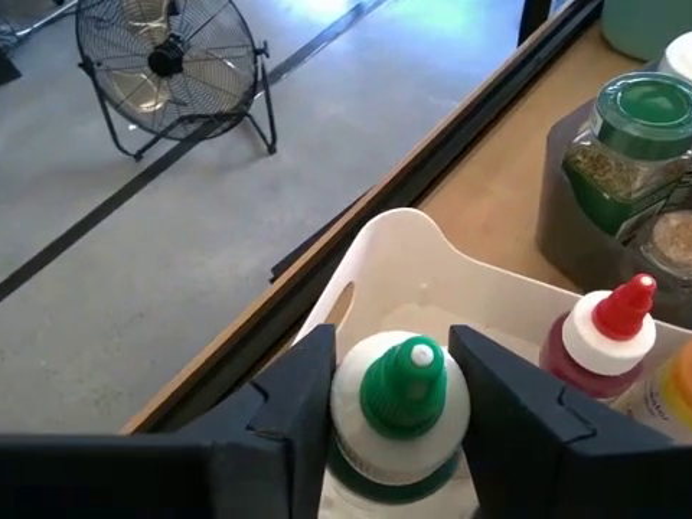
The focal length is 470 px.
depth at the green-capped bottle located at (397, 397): 75 millimeters
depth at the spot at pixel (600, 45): 348 millimeters
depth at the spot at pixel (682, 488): 39 millimeters
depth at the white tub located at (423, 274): 203 millimeters
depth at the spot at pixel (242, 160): 1441 millimeters
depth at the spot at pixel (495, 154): 303 millimeters
